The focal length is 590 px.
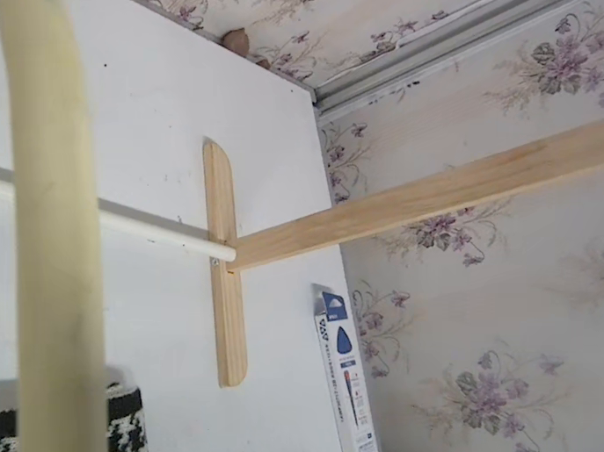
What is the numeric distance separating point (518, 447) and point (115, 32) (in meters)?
0.626

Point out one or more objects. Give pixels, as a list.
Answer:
- cream hanger (48,186)

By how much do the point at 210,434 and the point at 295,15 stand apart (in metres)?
0.467

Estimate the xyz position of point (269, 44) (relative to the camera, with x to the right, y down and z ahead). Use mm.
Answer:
(-48, -222, 767)

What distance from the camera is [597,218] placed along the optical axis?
74.6 cm

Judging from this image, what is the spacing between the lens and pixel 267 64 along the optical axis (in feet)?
2.639

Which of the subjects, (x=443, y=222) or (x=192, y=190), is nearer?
(x=192, y=190)

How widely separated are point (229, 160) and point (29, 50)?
1.841 ft

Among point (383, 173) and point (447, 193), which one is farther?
point (383, 173)

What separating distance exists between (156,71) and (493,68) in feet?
1.492

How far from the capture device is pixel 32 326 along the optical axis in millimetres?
72

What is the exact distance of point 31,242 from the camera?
0.074 metres

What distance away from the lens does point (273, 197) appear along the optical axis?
68.9cm

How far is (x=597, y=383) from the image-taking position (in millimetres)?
732

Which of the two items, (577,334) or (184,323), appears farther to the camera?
(577,334)

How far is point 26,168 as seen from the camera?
0.075 m

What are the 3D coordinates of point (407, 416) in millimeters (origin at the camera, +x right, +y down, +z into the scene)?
(125, 230, 829)

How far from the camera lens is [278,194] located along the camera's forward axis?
2.294ft
